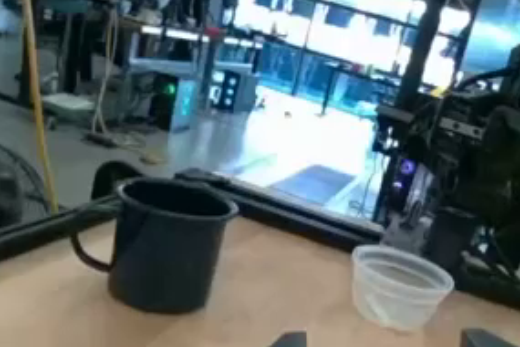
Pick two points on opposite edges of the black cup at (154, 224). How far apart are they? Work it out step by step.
True size ≈ 12.0 cm
Edges: (127, 303), (171, 179)
Size in pixels = √((171 - 127)² + (303 - 179)²) = 132 px
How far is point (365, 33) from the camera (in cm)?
478.2
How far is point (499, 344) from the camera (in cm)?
9.8
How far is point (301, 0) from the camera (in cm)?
487.2
